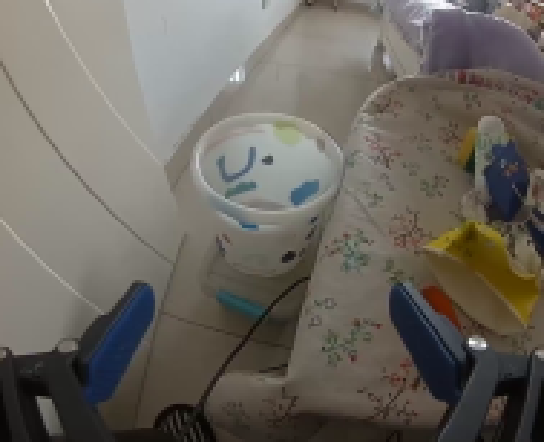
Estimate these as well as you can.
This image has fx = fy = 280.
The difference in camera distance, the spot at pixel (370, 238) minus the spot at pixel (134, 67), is -5.1 centimetres.
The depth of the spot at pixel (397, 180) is 30.3 centimetres.
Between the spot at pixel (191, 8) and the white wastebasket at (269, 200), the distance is 53.2 centimetres.
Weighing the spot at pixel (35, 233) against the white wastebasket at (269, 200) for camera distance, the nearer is the spot at pixel (35, 233).
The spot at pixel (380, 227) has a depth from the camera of 26.3 centimetres.
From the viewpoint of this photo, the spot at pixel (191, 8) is 54.1 centimetres away.
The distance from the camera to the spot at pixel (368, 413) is 16.5 centimetres.
